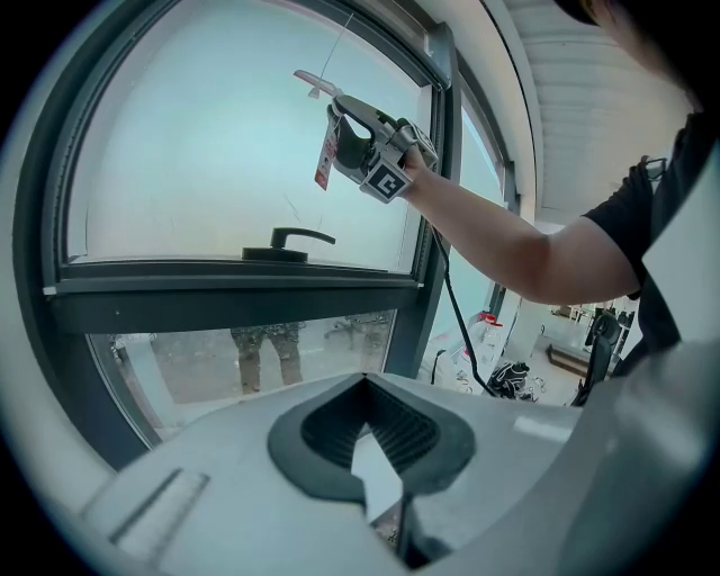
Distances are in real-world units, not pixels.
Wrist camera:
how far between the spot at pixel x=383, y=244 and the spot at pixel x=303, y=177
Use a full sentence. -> The spot at pixel x=383, y=244 and the spot at pixel x=303, y=177 sit about 27.3 cm from each other.
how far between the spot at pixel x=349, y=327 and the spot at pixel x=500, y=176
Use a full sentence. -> The spot at pixel x=349, y=327 and the spot at pixel x=500, y=176 sit about 208.7 cm from each other.
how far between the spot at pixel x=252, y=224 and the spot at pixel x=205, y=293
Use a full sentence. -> The spot at pixel x=252, y=224 and the spot at pixel x=205, y=293 sit about 14.4 cm from each other.
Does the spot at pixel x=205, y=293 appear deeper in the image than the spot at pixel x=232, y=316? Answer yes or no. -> no
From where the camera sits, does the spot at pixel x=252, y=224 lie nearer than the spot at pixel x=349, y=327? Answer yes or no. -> yes
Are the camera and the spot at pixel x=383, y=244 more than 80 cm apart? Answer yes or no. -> no
